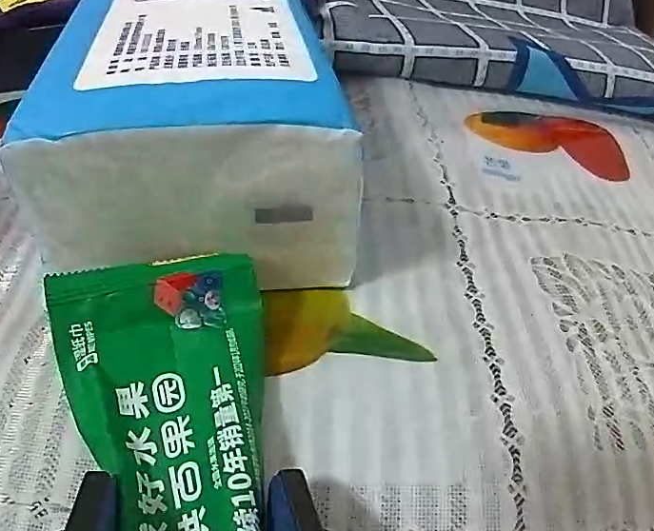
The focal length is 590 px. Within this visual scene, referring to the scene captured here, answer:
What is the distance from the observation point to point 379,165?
0.225 metres

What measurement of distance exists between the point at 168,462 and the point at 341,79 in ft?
0.711

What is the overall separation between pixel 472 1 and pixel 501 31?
0.317 ft

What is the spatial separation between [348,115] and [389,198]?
2.76 inches

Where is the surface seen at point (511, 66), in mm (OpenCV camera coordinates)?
(99, -103, 283)

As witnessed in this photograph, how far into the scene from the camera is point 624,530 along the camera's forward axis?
0.121 metres

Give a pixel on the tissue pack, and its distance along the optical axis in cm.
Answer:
(182, 132), 13.1 cm

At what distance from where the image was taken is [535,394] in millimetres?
150

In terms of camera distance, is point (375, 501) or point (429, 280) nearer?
point (375, 501)

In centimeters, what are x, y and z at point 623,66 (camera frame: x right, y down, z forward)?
(17.2, -11.4, 29.0)

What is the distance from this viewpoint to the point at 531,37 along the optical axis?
299 mm

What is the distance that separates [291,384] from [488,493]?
5.6 cm

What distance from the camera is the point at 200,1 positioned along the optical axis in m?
0.195

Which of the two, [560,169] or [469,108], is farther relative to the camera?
[469,108]

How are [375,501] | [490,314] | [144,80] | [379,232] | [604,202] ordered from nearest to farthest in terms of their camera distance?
[375,501] < [144,80] < [490,314] < [379,232] < [604,202]

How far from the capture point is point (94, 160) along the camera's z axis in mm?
132

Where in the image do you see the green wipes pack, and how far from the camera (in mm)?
[182, 503], 108 mm

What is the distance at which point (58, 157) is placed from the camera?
12.9 cm

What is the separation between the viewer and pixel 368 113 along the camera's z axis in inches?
10.05
